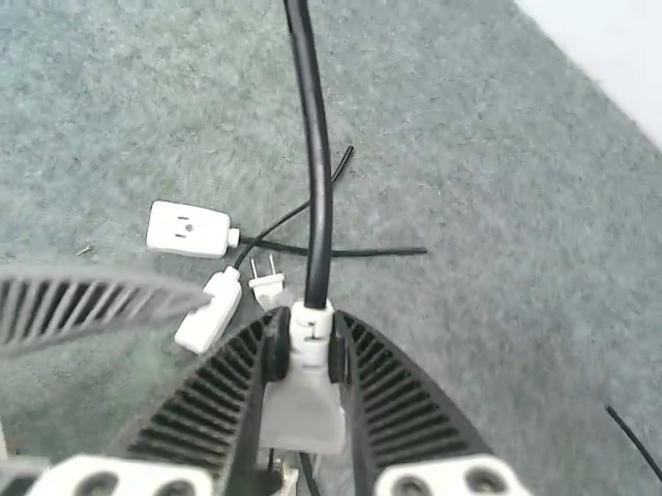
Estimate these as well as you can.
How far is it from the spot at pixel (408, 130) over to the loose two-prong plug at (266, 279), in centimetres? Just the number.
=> 16.3
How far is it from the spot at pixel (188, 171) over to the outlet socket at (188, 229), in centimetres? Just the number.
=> 5.4
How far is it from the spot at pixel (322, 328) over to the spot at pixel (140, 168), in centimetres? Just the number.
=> 25.1
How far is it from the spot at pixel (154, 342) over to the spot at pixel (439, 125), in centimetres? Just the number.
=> 26.3
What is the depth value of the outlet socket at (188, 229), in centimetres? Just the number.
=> 29.7
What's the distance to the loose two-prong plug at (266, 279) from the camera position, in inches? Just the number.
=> 12.2
